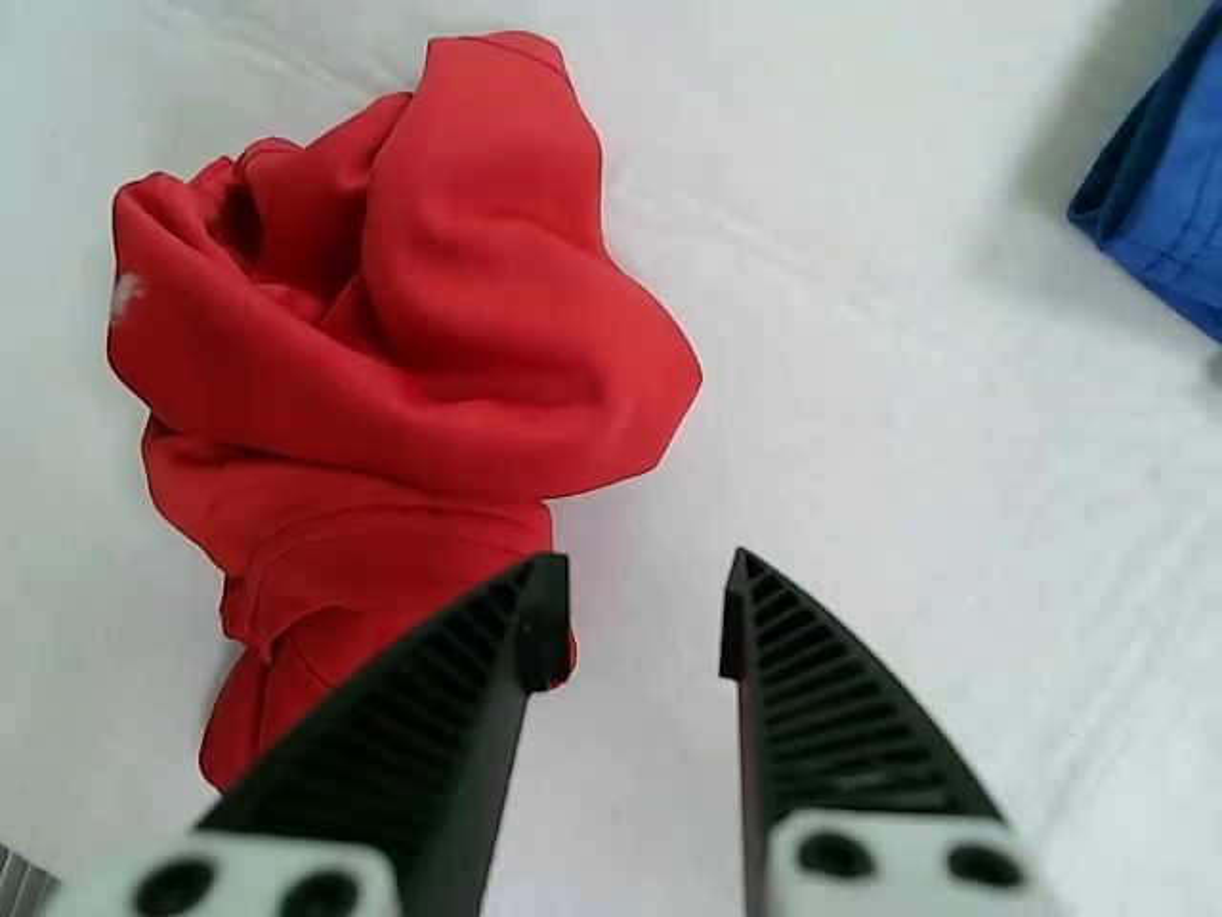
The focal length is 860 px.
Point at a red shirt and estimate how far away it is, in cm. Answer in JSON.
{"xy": [403, 365], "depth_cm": 20.6}
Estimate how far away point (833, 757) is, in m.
0.090
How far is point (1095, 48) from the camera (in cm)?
22.0
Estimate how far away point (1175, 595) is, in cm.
22.8
